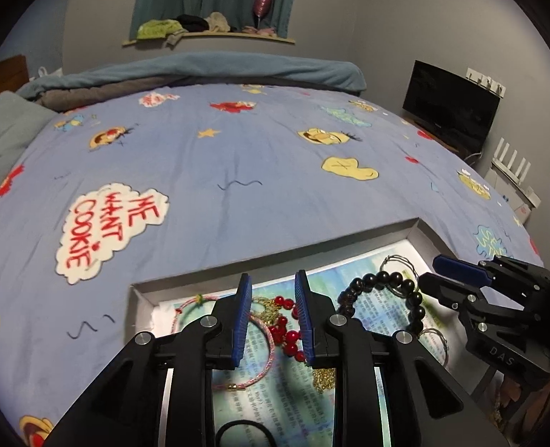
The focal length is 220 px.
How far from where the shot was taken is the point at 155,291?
0.143 m

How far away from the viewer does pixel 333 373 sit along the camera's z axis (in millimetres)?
130

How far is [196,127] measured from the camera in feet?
1.350

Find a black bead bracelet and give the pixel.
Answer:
(413, 296)

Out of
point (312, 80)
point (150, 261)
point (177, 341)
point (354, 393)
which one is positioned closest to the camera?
point (354, 393)

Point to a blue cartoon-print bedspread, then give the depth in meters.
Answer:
[239, 160], 0.326 meters

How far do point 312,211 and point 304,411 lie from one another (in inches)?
8.12

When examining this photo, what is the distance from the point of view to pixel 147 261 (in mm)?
180

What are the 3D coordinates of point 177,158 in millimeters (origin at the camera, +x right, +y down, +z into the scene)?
(-154, -103, 315)

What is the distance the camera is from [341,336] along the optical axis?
6.7cm

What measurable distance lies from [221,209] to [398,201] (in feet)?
0.837

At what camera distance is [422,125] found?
1.226 metres

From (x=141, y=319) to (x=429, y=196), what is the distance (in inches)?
17.38

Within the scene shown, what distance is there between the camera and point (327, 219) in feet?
0.819

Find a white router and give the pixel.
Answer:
(511,160)

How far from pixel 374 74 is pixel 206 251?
2.258 metres

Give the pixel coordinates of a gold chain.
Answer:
(323, 376)

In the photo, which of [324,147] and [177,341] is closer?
[177,341]

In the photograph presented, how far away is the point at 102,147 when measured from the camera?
0.328 meters

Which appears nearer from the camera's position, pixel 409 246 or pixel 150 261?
pixel 150 261

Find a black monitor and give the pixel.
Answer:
[449,103]

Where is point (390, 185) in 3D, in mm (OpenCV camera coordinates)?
(192, -63, 326)

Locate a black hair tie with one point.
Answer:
(242,435)
